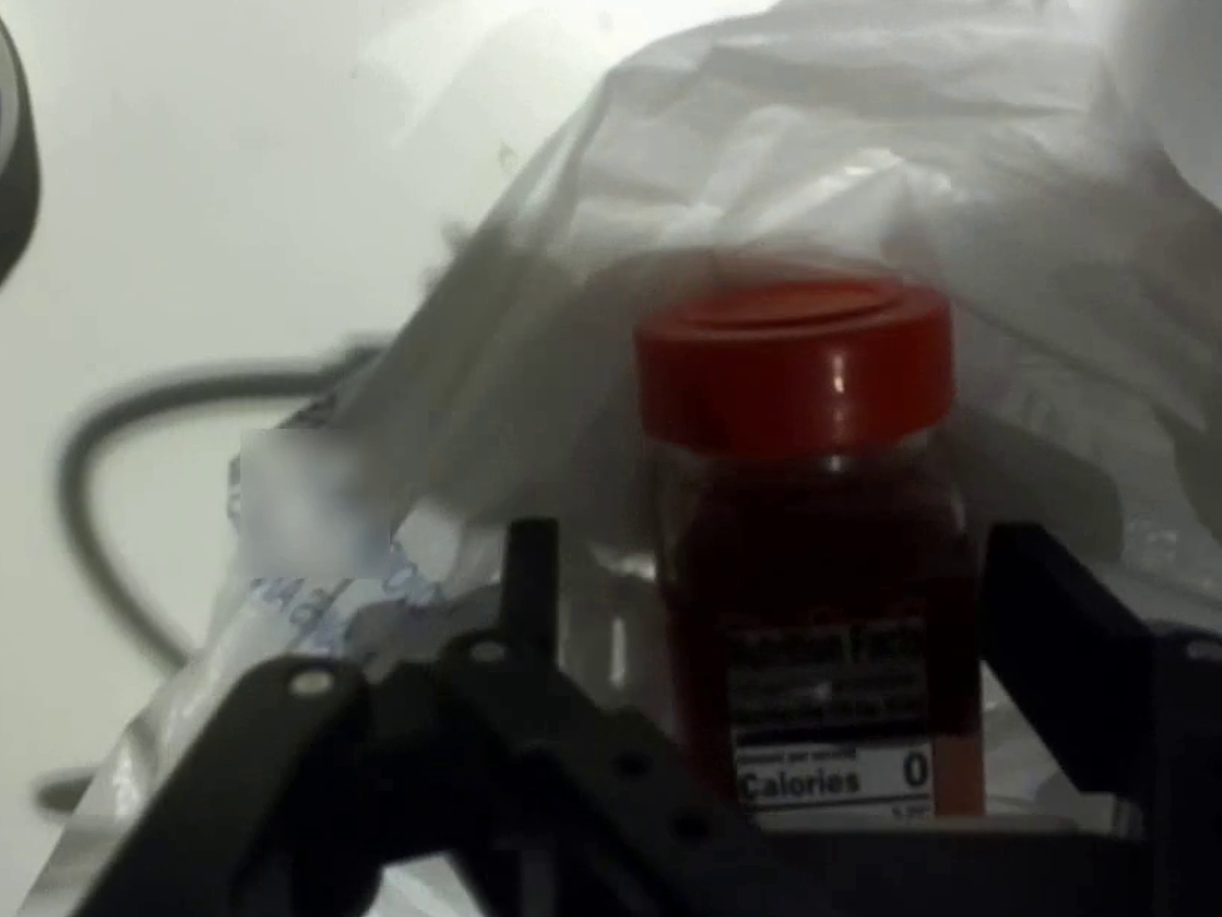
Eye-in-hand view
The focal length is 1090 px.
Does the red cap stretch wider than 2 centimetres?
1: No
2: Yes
2
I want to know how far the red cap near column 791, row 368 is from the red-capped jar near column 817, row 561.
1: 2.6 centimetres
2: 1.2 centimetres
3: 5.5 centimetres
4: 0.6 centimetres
1
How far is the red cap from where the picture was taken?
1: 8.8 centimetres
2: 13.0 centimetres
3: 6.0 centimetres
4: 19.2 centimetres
2
